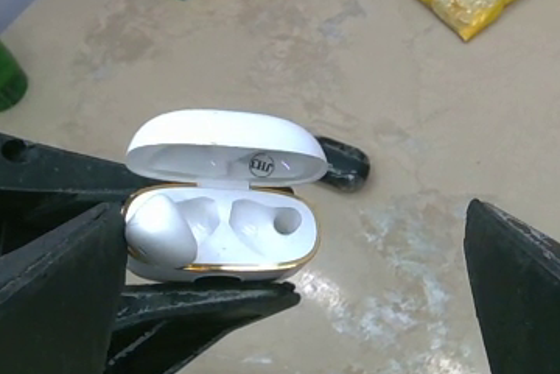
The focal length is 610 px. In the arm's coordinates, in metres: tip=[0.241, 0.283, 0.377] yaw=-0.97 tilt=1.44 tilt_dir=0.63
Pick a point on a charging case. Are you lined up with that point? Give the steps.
Charging case: pixel (215, 226)
Going straight down, the gripper lands at: (308, 243)
Offset right in the picture ≈ -0.023 m
Offset up in the picture ≈ 0.002 m
Picture right, in the arm's axes = (cos(yaw), sin(yaw)) = (cos(-0.97), sin(-0.97)) = (0.565, -0.825)
Picture up, in the arm's axes = (-sin(yaw), cos(yaw)) = (0.825, 0.565)
Move = offset right × picture right + offset up × picture up = -0.023 × (0.565, -0.825) + 0.002 × (0.825, 0.565) = (-0.011, 0.020) m
Goal = tip + move = (0.241, 0.283) + (-0.011, 0.020) = (0.230, 0.303) m
Distance to move = √((-0.011)² + 0.020²) = 0.023 m
Lined up (within 0.02 m)? 0.023 ≥ 0.02, so no
